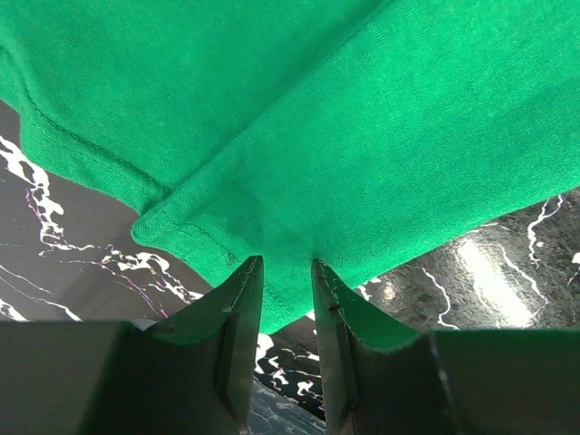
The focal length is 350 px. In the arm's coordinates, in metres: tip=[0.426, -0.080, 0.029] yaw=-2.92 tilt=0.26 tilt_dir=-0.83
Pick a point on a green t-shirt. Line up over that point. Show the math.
Green t-shirt: pixel (349, 133)
Going straight down, the gripper lands at: (290, 250)
Gap right in the image ≈ 0.020 m
Gap up in the image ≈ 0.057 m
Image right, in the arm's axes = (cos(yaw), sin(yaw)) = (cos(-2.92), sin(-2.92)) = (-0.976, -0.220)
Image up, in the arm's axes = (-sin(yaw), cos(yaw)) = (0.220, -0.976)
Move = gap right × image right + gap up × image up = 0.020 × (-0.976, -0.220) + 0.057 × (0.220, -0.976) = (-0.007, -0.060) m
Goal = tip + move = (0.426, -0.080) + (-0.007, -0.060) = (0.419, -0.140) m
Distance to move = √((-0.007)² + (-0.060)²) = 0.060 m
Already lined up (within 0.02 m)? 0.060 ≥ 0.02, so no
